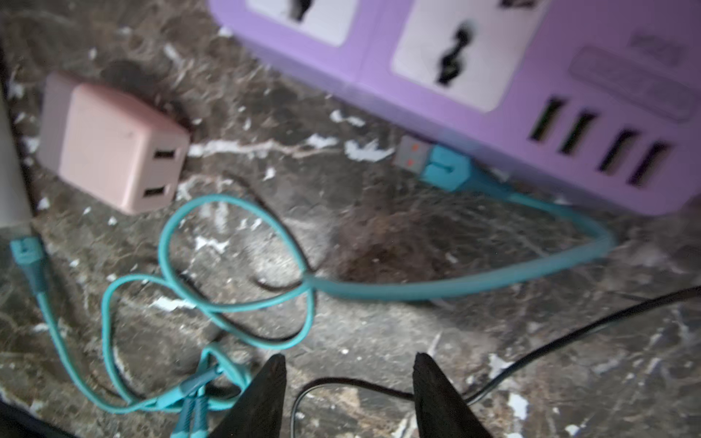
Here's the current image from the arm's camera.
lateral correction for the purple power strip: right 0.070 m
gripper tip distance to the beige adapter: 0.125 m
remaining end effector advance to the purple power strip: 0.014 m
